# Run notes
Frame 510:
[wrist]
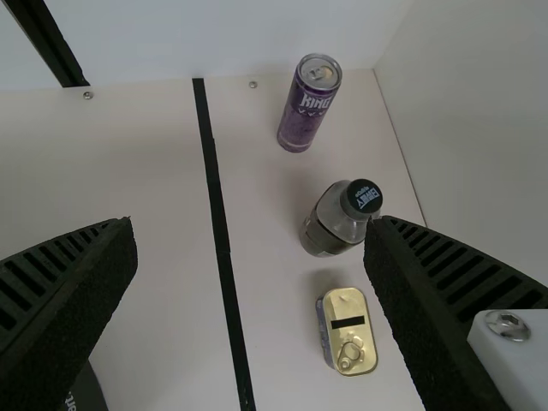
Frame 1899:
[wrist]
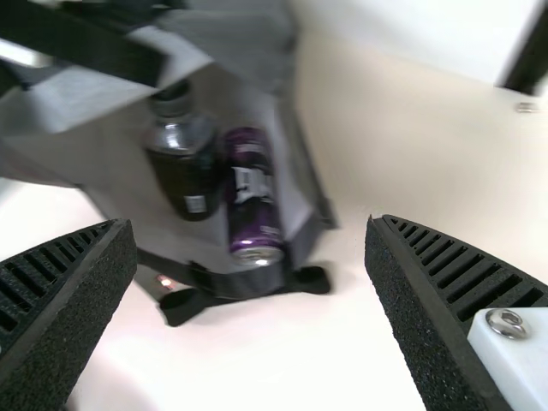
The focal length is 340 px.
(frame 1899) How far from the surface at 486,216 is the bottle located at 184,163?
The real-world distance between the bottle located at 184,163 and the surface at 486,216 is approximately 30.9 centimetres.
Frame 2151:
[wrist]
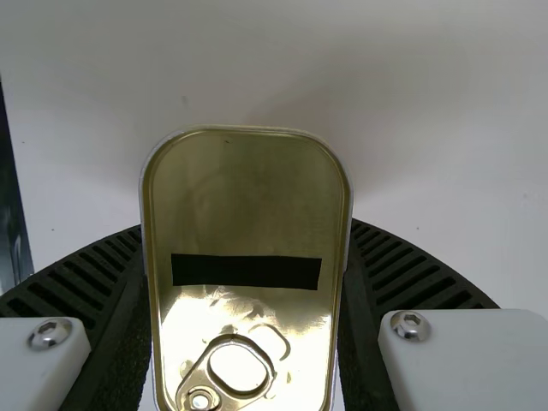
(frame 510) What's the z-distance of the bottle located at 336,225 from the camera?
From the look of it, the bottle located at 336,225 is 35.8 centimetres from the camera.
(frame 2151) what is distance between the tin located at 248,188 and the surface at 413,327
Measured point to point, the tin located at 248,188 and the surface at 413,327 are 4.9 centimetres apart.
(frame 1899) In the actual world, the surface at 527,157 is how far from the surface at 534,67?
The estimated distance from the surface at 534,67 to the surface at 527,157 is 9.7 centimetres.
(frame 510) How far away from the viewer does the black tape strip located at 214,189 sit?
Seen from the camera, the black tape strip located at 214,189 lies at a depth of 48.7 centimetres.
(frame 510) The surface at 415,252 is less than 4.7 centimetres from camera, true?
no
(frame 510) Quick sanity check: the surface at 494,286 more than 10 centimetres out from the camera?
no
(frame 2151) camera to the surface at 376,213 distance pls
The depth of the surface at 376,213 is 15.9 centimetres.
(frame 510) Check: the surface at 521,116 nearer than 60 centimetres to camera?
yes
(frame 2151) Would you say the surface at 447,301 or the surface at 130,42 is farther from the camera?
Of the surface at 447,301 and the surface at 130,42, the more remote from the camera is the surface at 130,42.
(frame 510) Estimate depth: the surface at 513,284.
The camera sees the surface at 513,284 at a depth of 7.6 centimetres.
